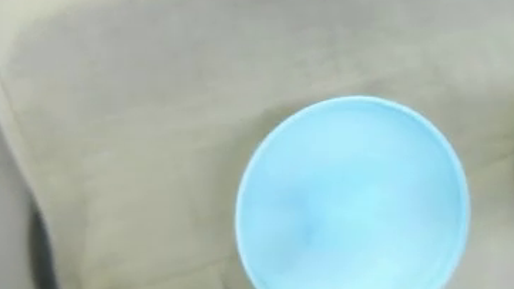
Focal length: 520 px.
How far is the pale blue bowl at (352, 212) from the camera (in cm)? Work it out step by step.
Actual size ≈ 12.1 cm
Edge pixels: (235, 215), (469, 215)
Apparent size = 469 − 235 = 234 px
Depth = focal length × actual size ÷ apparent size = 520 × 12.1 ÷ 234 = 26.9 cm
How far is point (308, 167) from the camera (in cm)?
26.2
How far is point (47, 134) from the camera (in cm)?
24.5
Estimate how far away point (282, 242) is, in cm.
26.3
